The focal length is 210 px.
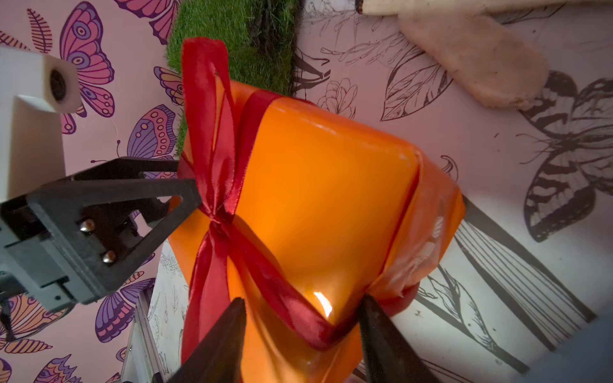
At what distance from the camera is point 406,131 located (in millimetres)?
170

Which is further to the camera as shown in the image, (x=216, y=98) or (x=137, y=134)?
(x=137, y=134)

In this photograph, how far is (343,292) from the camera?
78 mm

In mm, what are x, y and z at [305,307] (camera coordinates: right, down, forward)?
(2, 43, 83)

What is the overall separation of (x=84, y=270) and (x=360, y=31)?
0.27 m

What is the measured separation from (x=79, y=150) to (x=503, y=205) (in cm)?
62.8

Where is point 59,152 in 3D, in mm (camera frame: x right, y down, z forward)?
(-173, -23, 154)

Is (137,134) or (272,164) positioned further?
(137,134)

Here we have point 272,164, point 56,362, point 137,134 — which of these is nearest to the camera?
point 272,164

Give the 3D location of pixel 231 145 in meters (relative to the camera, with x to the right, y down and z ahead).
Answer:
(-0.037, -0.021, 0.115)

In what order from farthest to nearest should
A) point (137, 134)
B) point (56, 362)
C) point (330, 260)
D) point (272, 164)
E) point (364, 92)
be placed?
point (56, 362)
point (137, 134)
point (364, 92)
point (272, 164)
point (330, 260)

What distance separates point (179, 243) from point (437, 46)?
0.24 m

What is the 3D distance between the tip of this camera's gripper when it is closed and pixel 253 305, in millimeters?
22

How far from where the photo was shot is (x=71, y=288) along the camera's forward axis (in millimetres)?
119

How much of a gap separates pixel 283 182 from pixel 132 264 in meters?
0.12

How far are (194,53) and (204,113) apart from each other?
0.093ft

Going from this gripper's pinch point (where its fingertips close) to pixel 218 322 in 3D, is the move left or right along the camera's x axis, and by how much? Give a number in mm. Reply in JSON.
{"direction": "left", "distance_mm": 31}

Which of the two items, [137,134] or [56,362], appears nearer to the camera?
[137,134]

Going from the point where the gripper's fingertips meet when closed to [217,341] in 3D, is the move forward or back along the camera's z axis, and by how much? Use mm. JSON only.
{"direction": "back", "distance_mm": 25}

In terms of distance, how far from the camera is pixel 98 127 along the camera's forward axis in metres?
0.42

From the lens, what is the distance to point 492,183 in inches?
5.26

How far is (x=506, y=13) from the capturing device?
135 mm

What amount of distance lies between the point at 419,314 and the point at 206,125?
18.3 cm

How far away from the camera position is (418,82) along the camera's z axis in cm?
16.7

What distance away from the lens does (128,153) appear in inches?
18.57

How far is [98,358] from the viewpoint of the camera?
579 mm

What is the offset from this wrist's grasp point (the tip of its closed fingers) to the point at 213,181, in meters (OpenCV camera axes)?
(-0.049, -0.054, 0.023)
